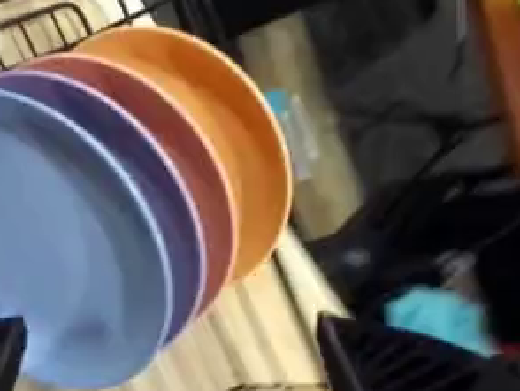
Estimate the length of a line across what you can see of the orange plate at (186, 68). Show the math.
Real size ≈ 14.5 cm
Opposite edges: (137, 26), (281, 235)
Apparent size = √((281 - 137)² + (235 - 26)²) = 254 px
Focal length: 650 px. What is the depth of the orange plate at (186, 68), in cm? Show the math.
Distance = focal length · real size / apparent size = 650 · 14.5 / 254 = 37.1 cm
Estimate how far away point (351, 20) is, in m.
2.492
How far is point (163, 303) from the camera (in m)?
0.326
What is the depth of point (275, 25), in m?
1.957
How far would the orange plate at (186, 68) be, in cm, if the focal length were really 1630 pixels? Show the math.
Distance = focal length · real size / apparent size = 1630 · 14.5 / 254 = 93.1 cm
